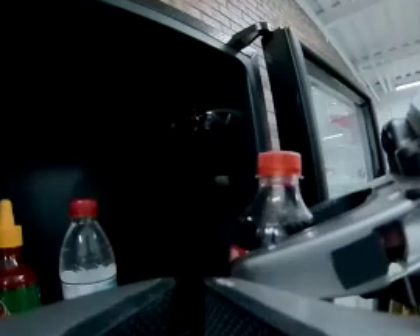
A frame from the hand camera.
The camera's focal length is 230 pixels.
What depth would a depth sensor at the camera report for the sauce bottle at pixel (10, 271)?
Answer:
0.163 metres
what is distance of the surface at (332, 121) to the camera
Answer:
0.379 metres
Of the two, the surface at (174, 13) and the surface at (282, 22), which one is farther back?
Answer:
the surface at (282, 22)
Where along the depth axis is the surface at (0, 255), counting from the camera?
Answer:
0.163 metres
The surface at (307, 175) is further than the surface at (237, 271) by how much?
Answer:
0.142 metres
